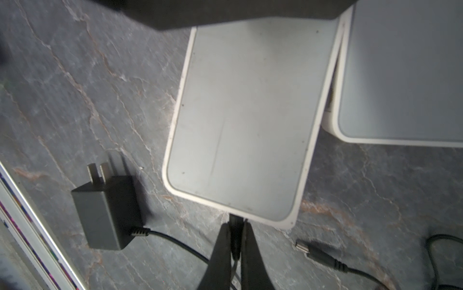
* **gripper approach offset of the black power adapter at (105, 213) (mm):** 26
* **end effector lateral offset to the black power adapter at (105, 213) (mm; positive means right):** -97
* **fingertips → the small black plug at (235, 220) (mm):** 15
